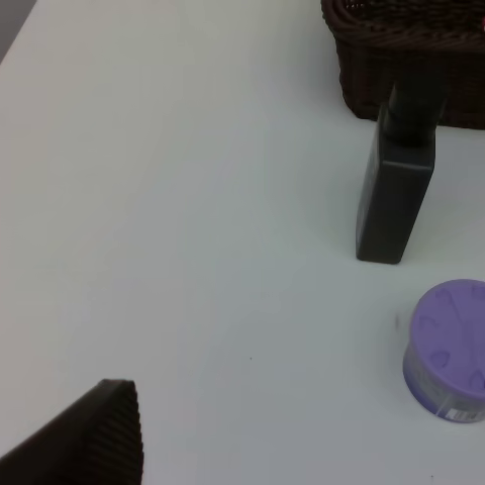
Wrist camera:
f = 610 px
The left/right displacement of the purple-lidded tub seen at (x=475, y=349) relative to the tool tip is 9.0 centimeters to the right.
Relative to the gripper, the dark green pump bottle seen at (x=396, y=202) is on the right.
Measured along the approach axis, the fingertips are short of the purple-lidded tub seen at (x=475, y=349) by 19.3 centimeters.
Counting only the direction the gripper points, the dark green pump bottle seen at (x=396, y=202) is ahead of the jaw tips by 25.8 centimeters.
